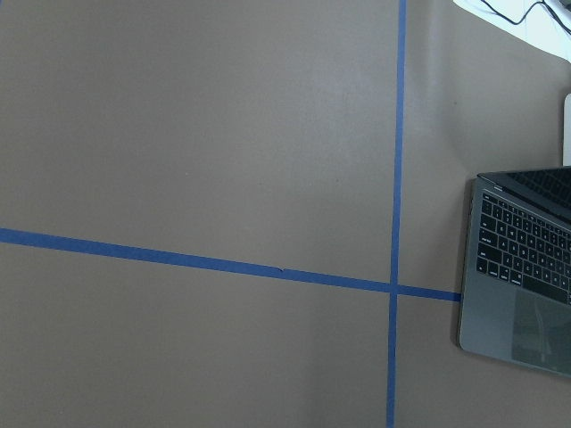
Input: Depth to the spot at pixel <272, 301>, please. I need it in centimeters. Answer in a sentence.
Output: From the lens, the spot at pixel <272, 301> is about 38.0 cm away.
Input: delta depth the spot at pixel <517, 379> vs the spot at pixel <192, 235>, in centimeters? Answer in a sentence.
Output: Along the optical axis, the spot at pixel <517, 379> lies beyond the spot at pixel <192, 235> by 14.3 cm.
Input: Checking: how far is the spot at pixel <98, 143> from my camera right now, in centimeters? Answer in a sentence.
Output: The estimated depth of the spot at pixel <98, 143> from the camera is 33.6 cm.
Input: depth from camera for the spot at pixel <450, 94>
I need it in centimeters. Answer in a sentence.
Output: The depth of the spot at pixel <450, 94> is 52.8 cm.
Input: Judge whether the spot at pixel <380, 184> lies more than 21 cm away from the camera.
Output: yes
Input: I'd like the distance from the camera to the spot at pixel <28, 145>. I need it in centimeters. Answer in a sentence.
Output: In this image, the depth of the spot at pixel <28, 145> is roughly 31.3 cm.
